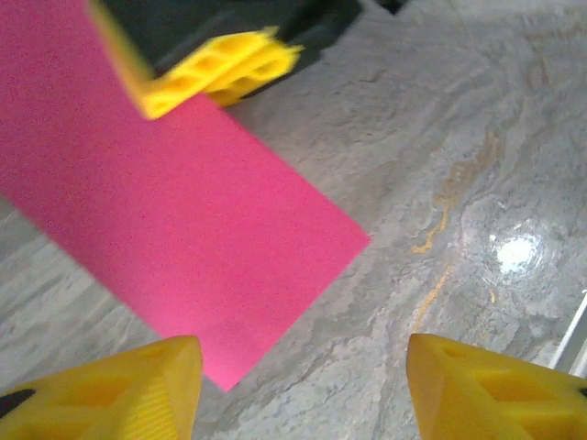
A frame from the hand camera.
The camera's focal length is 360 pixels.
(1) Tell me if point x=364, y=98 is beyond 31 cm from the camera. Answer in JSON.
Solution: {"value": false}
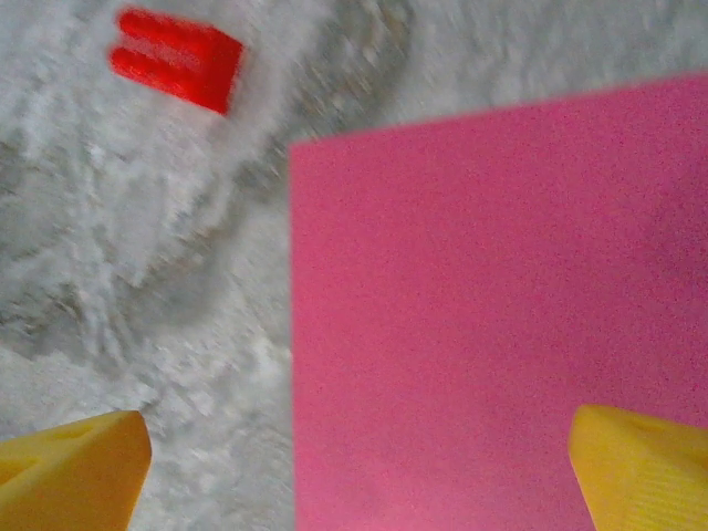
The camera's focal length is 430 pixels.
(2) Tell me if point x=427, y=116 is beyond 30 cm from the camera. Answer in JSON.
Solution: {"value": false}
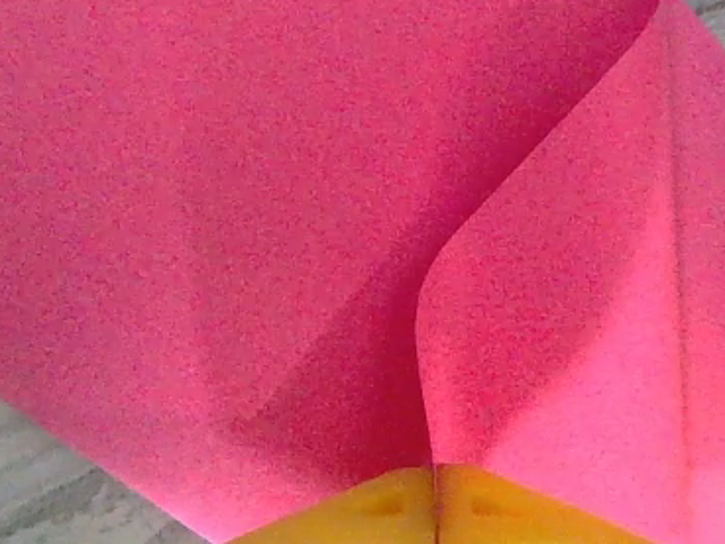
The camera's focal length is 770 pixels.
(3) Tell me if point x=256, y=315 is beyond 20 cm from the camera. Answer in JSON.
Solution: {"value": false}
